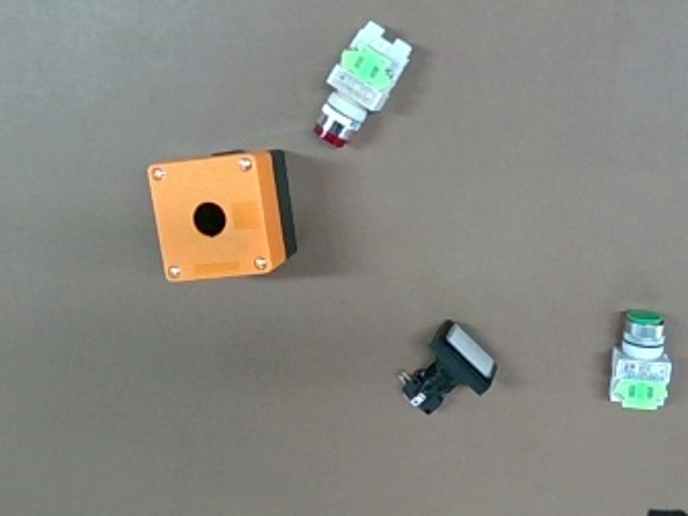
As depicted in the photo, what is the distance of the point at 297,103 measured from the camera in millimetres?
562

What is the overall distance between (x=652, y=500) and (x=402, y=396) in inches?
7.93

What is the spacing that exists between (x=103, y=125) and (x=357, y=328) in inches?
9.14

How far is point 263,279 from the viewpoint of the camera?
23.40 inches

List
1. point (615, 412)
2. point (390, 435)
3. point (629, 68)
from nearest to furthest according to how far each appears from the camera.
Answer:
1. point (629, 68)
2. point (615, 412)
3. point (390, 435)

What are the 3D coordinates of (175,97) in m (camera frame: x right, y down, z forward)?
(-0.117, -0.114, 0.579)

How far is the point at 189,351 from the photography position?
0.618 m

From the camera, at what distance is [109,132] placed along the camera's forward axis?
0.595 metres

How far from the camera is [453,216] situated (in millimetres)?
555

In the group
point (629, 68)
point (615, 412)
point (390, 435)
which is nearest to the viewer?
point (629, 68)

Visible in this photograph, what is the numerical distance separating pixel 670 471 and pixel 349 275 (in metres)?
0.277

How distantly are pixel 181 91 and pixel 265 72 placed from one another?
62 millimetres

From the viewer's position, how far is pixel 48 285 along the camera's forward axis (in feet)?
2.068

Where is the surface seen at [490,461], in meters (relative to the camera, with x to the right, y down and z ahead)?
(0.110, 0.152, 0.587)

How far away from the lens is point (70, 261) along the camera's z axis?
2.043 ft

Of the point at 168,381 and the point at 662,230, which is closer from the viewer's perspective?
the point at 662,230

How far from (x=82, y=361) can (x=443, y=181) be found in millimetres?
307

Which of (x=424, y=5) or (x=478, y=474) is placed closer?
(x=424, y=5)

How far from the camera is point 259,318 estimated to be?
0.601m

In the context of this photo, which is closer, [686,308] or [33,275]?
[686,308]

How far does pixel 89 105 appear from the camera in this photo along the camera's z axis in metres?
0.594

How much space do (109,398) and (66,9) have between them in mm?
287

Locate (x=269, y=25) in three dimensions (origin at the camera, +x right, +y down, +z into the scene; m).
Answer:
(-0.050, -0.160, 0.555)
